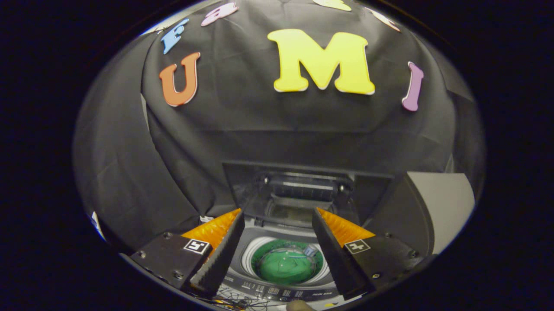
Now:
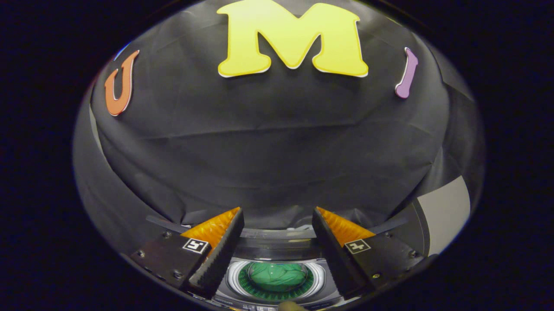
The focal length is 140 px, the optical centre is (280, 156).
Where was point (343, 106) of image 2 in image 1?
[358, 117]
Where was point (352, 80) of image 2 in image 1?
[363, 96]
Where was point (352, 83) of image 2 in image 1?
[364, 99]
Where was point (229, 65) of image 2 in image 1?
[281, 83]
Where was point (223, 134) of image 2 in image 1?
[270, 132]
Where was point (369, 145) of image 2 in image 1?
[383, 151]
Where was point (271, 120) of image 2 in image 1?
[306, 124]
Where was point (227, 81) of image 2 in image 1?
[278, 93]
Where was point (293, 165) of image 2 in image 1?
[320, 163]
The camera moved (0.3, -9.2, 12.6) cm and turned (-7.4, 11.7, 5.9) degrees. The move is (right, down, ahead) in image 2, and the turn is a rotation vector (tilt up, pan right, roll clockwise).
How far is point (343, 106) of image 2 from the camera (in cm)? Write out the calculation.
Same point in image 1: (358, 117)
Lens distortion: too large to triangulate
Depth: about 33.3 cm
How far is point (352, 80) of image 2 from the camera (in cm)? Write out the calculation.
Same point in image 1: (363, 96)
Lens distortion: too large to triangulate
Depth: about 27.3 cm
